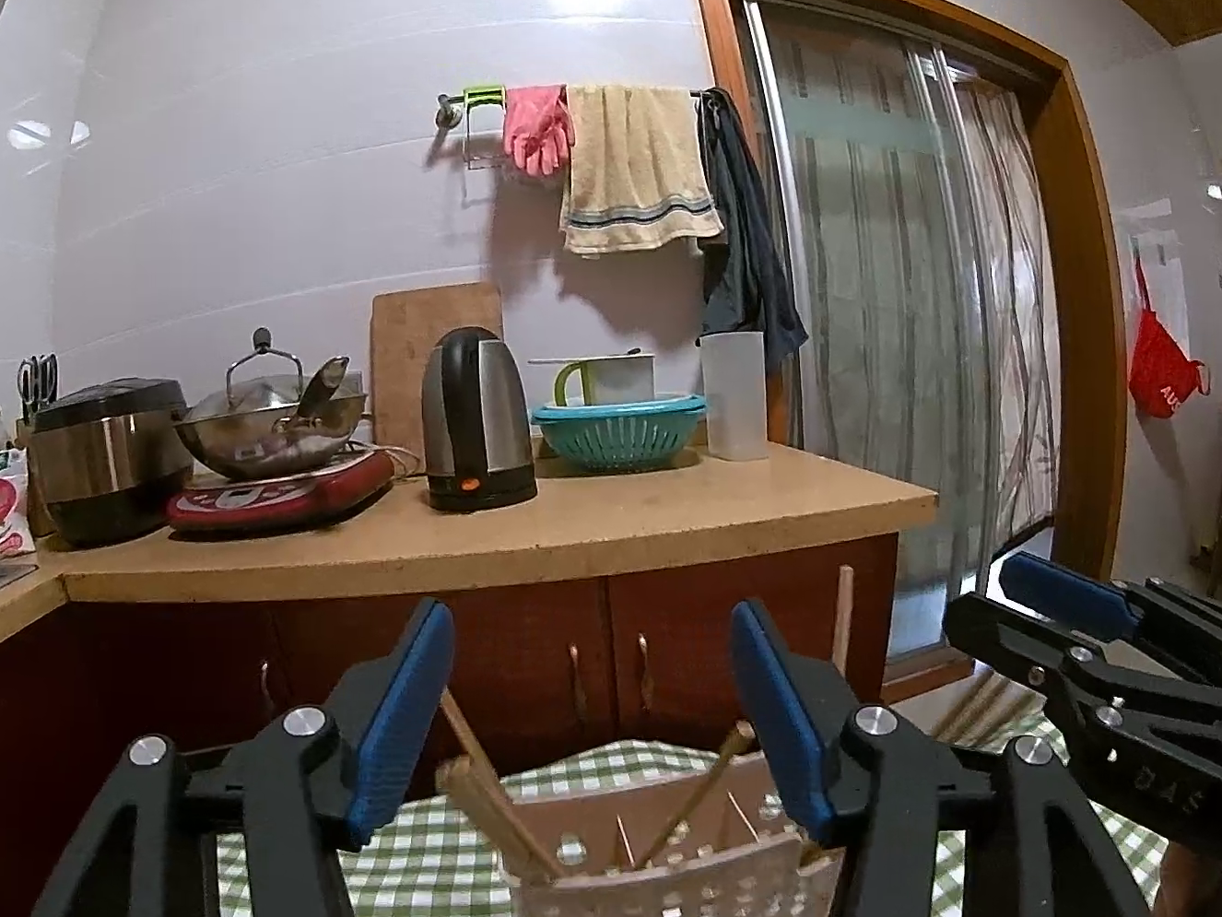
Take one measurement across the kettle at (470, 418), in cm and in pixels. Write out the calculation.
True span ≈ 13.9 cm
Edge pixels: (423, 424), (526, 412)
Apparent span = √((526 − 423)² + (424 − 412)²) = 104 px
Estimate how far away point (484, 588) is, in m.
0.567
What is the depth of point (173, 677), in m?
0.542
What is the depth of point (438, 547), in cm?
57.3
